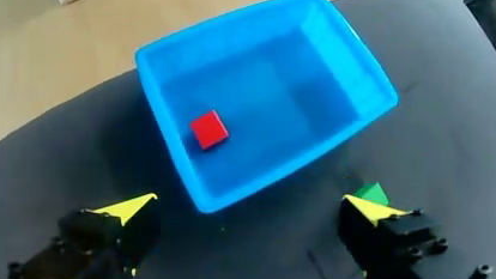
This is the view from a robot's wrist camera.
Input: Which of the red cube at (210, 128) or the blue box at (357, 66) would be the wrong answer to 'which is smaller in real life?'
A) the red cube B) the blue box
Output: B
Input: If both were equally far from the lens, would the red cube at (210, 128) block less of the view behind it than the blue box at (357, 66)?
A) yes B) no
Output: A
